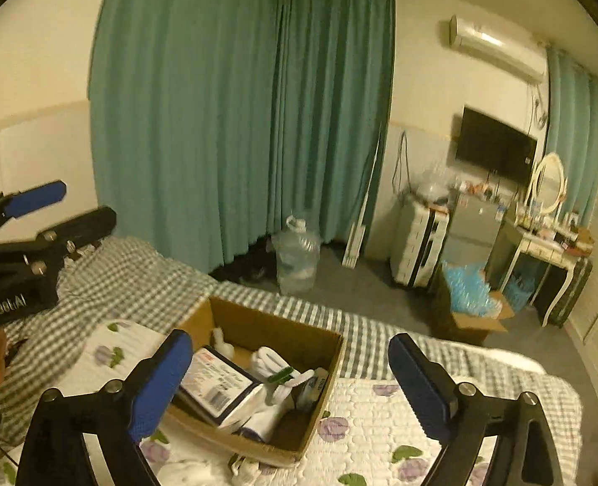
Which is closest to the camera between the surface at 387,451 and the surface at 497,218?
The surface at 387,451.
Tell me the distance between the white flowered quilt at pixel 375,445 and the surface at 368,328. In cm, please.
Approximately 24.1 cm.
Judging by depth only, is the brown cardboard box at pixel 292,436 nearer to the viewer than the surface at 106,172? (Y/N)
Y.
